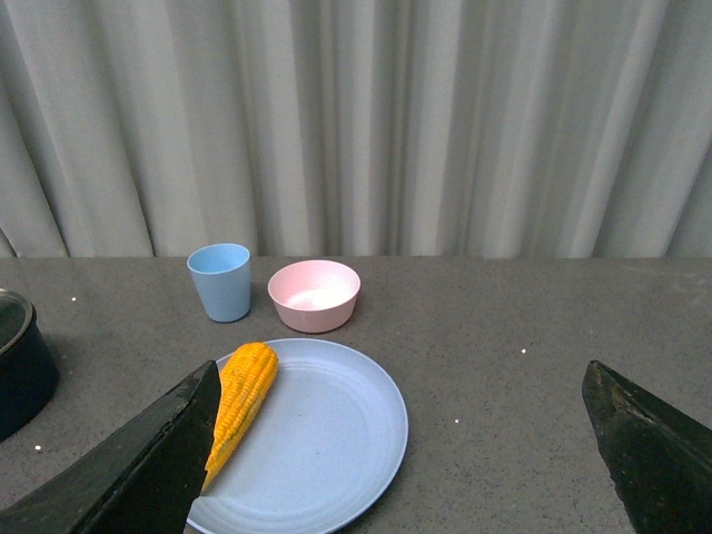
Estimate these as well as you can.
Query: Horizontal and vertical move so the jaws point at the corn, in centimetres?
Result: 11.5 cm left and 23.3 cm down
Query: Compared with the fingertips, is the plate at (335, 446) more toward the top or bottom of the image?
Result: bottom
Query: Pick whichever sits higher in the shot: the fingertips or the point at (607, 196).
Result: the point at (607, 196)
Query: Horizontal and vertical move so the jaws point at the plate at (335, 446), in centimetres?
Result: 2.8 cm left and 27.0 cm down
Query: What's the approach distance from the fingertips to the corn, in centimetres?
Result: approximately 22.1 cm
